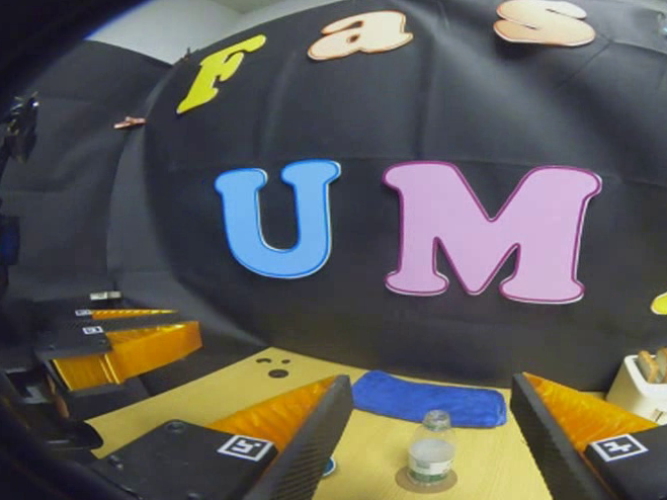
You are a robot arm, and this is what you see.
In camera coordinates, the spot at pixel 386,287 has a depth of 0.667 meters.
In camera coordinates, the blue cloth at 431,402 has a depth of 0.631 meters.
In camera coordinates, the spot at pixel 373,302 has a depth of 0.691 meters.
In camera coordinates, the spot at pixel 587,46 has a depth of 0.344 meters.
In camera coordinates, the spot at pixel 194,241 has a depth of 0.875 meters.
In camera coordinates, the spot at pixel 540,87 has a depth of 0.423 meters.
